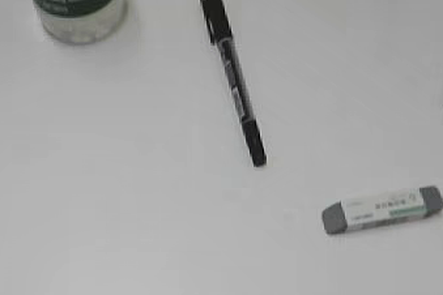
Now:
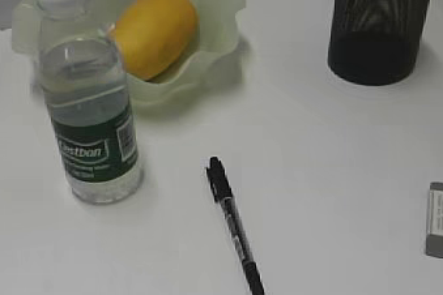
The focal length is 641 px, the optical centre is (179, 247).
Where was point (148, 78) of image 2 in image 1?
out of view
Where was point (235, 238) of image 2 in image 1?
[234, 90]
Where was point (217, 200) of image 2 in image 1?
[214, 41]
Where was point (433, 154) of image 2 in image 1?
out of view
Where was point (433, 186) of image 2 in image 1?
out of view
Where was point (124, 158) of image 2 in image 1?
out of view
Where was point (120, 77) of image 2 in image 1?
out of view
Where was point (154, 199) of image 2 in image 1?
[140, 39]
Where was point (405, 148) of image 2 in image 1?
out of view
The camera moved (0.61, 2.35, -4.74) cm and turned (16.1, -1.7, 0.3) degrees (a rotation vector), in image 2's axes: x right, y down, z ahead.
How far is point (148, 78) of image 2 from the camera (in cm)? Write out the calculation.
Match in image 1: out of view, so can't triangulate
Depth by eye ≈ 58.1 cm
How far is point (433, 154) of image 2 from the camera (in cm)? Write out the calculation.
Match in image 1: out of view, so can't triangulate
Depth by eye ≈ 50.7 cm
